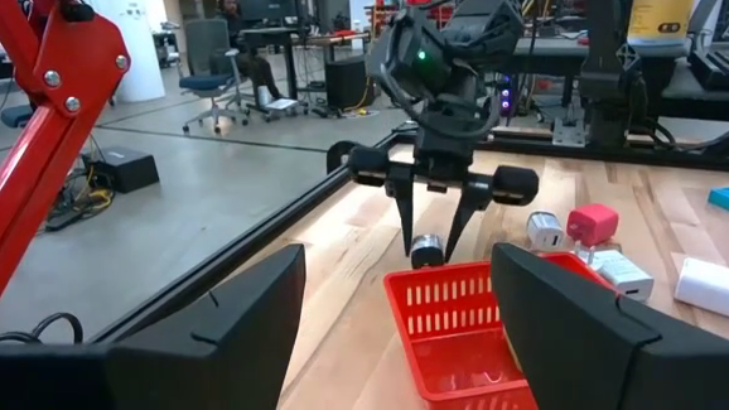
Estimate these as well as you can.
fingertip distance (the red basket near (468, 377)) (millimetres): 212
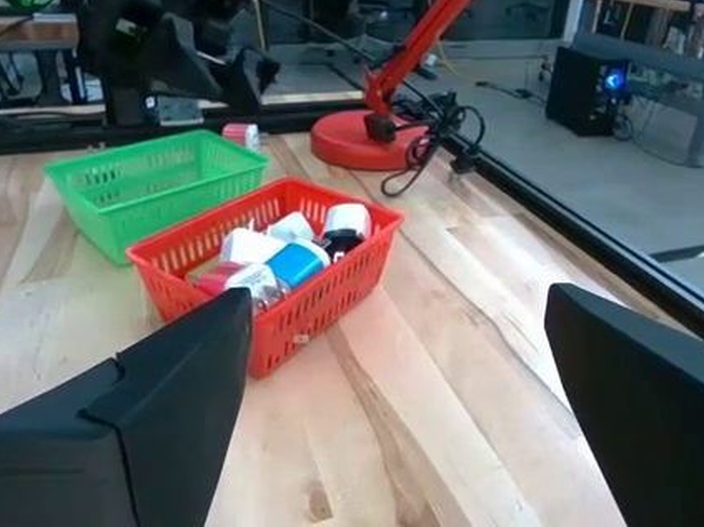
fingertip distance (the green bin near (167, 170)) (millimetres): 450
